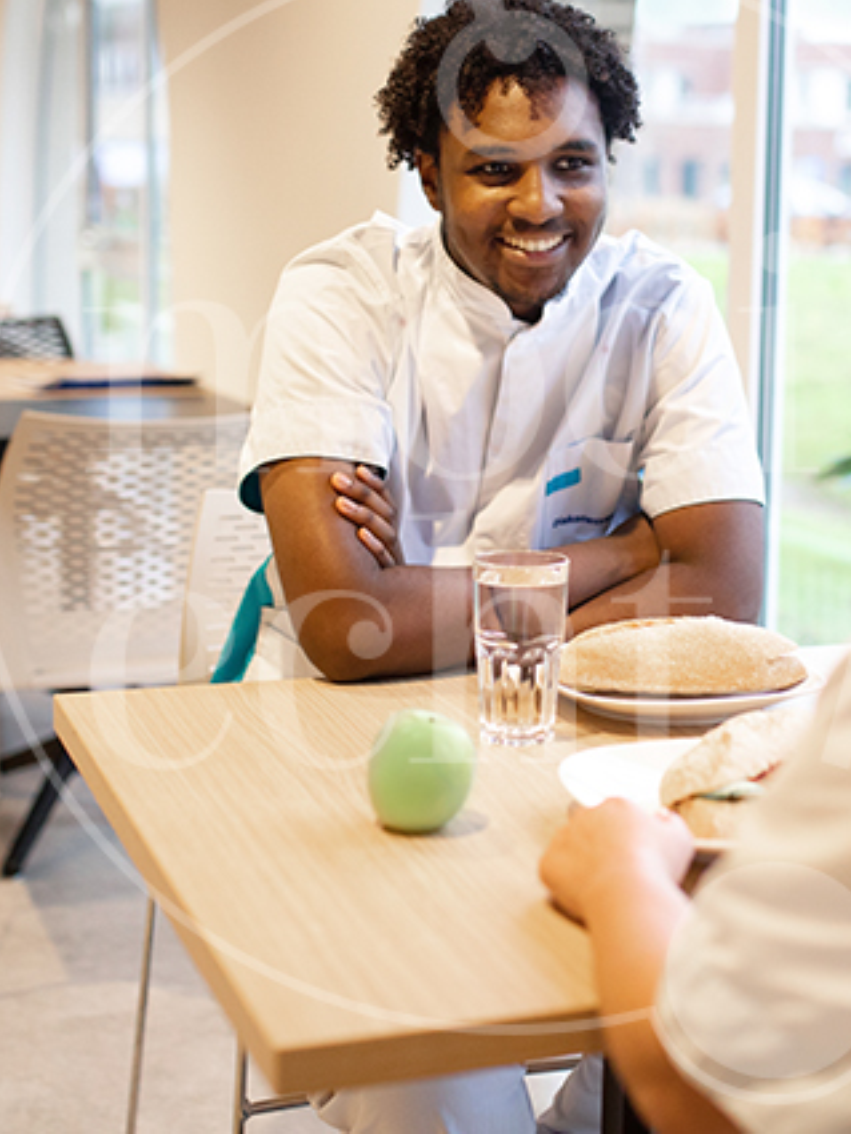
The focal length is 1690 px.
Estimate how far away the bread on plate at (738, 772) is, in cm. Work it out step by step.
Opposite edges: (804, 697), (702, 838)
Real size ≈ 11.9 cm
Size in the image = √((804 − 702)² + (838 − 697)²) = 174 px
Depth = focal length × real size ÷ size in the image = 1690 × 11.9 ÷ 174 = 115.6 cm
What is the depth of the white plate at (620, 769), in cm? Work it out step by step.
Opposite edges: (561, 762), (684, 753)
Real size ≈ 9.3 cm
Size in the image = √((684 − 561)² + (762 − 753)²) = 123 px
Depth = focal length × real size ÷ size in the image = 1690 × 9.3 ÷ 123 = 127.8 cm
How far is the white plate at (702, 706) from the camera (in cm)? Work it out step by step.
Opposite edges: (559, 694), (846, 653)
Real size ≈ 24.0 cm
Size in the image = √((846 − 559)² + (694 − 653)²) = 290 px
Depth = focal length × real size ÷ size in the image = 1690 × 24.0 ÷ 290 = 139.9 cm
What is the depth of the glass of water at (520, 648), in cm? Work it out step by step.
Opposite edges: (520, 550), (520, 746)
Real size ≈ 16.0 cm
Size in the image = 746 − 550 = 196 px
Depth = focal length × real size ÷ size in the image = 1690 × 16.0 ÷ 196 = 138.0 cm
